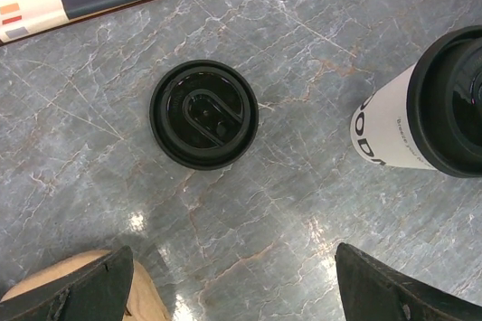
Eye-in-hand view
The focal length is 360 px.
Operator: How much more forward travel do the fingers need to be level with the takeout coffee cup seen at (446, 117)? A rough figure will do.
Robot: Roughly 8 cm.
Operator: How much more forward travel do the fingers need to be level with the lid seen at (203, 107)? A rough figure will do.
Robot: Roughly 16 cm.
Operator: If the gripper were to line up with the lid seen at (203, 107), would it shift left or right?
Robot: Left, no doubt.
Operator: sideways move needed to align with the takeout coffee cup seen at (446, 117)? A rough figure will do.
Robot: Probably 12 cm to the right.
